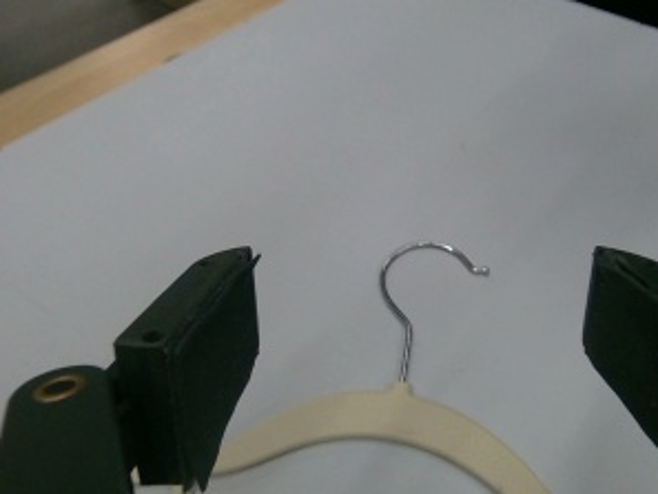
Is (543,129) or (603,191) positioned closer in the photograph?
(603,191)

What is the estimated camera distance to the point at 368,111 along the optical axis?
31.4cm

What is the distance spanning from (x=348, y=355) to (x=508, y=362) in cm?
6.9

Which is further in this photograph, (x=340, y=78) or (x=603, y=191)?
(x=340, y=78)

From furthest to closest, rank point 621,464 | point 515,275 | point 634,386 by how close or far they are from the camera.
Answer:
point 515,275, point 621,464, point 634,386

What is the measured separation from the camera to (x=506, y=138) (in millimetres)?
289

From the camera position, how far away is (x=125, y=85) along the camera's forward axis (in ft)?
1.143

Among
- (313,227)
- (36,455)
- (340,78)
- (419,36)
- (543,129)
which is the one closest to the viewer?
(36,455)

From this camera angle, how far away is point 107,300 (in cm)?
23.9

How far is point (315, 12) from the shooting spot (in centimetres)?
39.7

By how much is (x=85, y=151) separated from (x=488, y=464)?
284mm

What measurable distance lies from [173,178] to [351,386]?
16.4 cm

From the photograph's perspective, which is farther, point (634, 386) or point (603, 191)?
point (603, 191)

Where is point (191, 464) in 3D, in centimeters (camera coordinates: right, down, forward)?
(-2.0, 3.2, 7.1)

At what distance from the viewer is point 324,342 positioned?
0.215 meters

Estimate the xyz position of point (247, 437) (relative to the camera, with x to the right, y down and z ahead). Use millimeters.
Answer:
(-32, 75, 191)

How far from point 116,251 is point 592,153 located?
0.275 meters

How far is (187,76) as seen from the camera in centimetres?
35.1

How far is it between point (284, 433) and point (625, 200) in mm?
216

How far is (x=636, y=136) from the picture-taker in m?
0.282

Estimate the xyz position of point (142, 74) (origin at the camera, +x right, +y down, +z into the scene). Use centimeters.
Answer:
(-14.5, -13.6, 39.1)

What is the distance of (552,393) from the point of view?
192mm

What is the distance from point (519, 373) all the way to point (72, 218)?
24.4 centimetres
